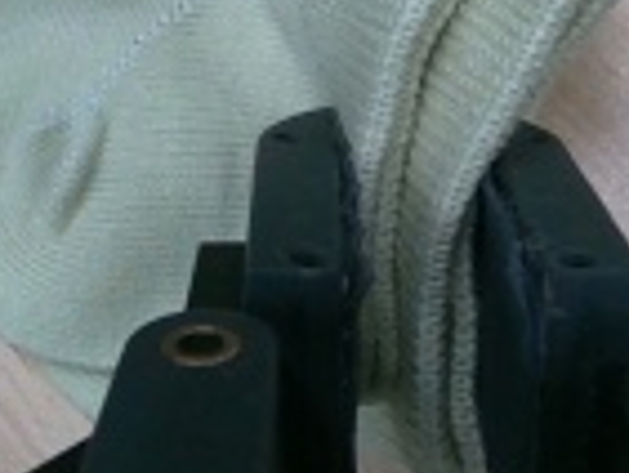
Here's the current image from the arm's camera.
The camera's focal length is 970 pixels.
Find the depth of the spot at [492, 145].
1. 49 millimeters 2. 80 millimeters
2
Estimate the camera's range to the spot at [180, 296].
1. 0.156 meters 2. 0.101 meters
2
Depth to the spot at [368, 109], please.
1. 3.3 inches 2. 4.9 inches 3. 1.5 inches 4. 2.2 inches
1
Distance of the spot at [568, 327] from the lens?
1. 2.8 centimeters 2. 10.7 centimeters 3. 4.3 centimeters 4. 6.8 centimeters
4
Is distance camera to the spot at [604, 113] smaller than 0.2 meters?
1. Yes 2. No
1
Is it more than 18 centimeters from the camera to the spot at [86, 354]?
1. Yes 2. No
2
